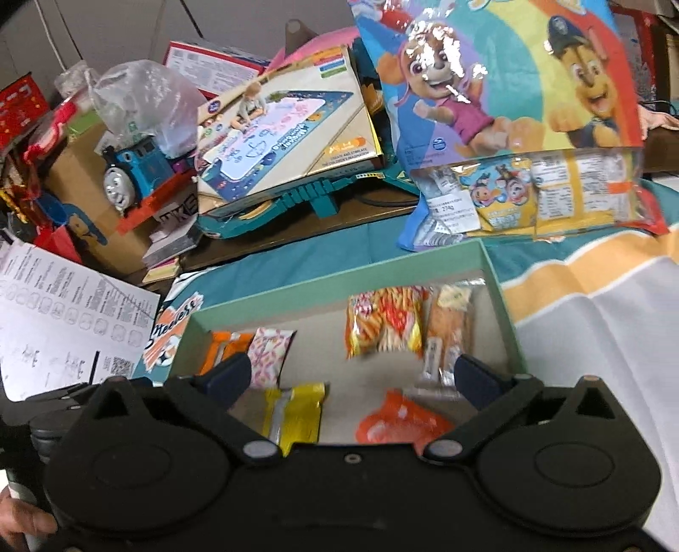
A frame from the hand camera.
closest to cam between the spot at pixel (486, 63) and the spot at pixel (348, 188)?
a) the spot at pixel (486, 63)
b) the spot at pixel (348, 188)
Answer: a
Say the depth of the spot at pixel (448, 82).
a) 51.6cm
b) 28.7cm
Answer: b
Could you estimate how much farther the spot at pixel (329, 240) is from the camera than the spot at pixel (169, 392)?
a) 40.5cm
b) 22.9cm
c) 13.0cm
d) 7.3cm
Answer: a
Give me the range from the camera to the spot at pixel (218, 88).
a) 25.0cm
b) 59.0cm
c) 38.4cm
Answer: b
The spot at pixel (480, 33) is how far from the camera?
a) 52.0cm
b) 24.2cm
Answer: b
